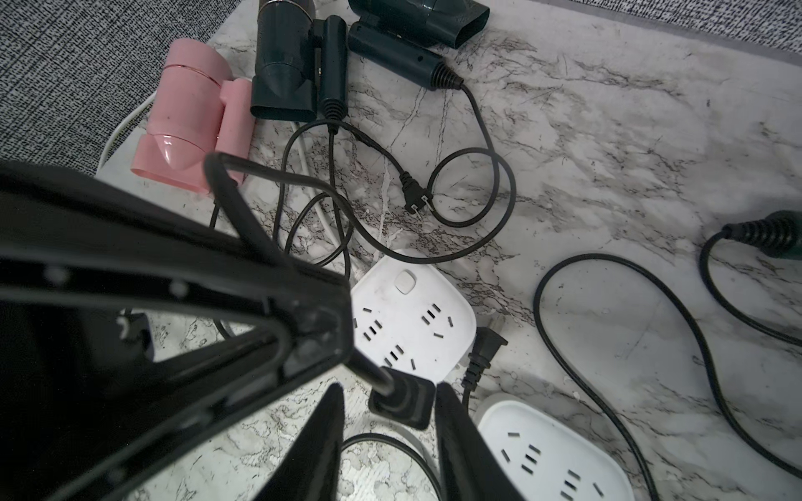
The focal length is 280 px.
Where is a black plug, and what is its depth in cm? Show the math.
Pixel: (488, 341)
Opposite edges: (461, 384), (503, 319)
Size in pixels = √((503 − 461)² + (384 − 319)²) = 77 px
Actual size ≈ 6.5 cm
Depth = focal length × actual size ÷ size in pixels = 280 × 6.5 ÷ 77 = 23.6 cm
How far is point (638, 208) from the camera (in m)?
0.25
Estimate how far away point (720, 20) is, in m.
0.27
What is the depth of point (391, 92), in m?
0.33
